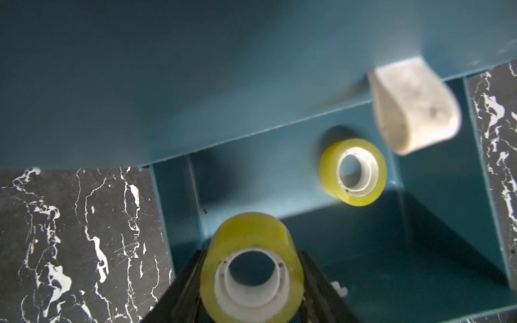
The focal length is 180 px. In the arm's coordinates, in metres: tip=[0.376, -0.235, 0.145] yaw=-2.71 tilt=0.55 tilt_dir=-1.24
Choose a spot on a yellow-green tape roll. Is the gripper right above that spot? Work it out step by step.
Yellow-green tape roll: pixel (270, 302)
Going straight down, the gripper lands at: (247, 209)
Offset right in the picture ≈ 0.007 m
Offset up in the picture ≈ -0.010 m
Picture right, in the arm's axes = (cos(yaw), sin(yaw)) = (cos(-2.71), sin(-2.71)) = (-0.908, -0.418)
Picture up, in the arm's axes = (-sin(yaw), cos(yaw)) = (0.418, -0.908)
Move = offset right × picture right + offset up × picture up = 0.007 × (-0.908, -0.418) + (-0.010) × (0.418, -0.908) = (-0.011, 0.006) m
New position = tip + move = (0.376, -0.235) + (-0.011, 0.006) = (0.365, -0.229) m
Length of the move = √((-0.011)² + 0.006²) = 0.013 m
Lined up (within 0.02 m)? 0.013 < 0.02, so yes
